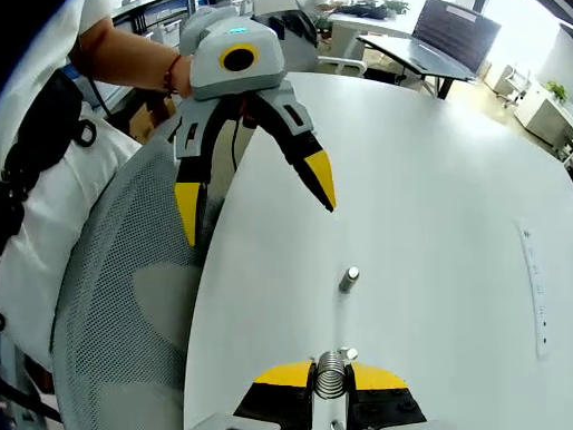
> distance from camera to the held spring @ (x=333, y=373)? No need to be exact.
0.09 m
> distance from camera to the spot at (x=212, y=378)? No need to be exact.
0.23 m
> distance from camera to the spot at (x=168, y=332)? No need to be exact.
0.26 m
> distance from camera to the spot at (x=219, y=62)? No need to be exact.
0.15 m
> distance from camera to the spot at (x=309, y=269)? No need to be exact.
0.30 m
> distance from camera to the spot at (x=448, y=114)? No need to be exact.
0.51 m
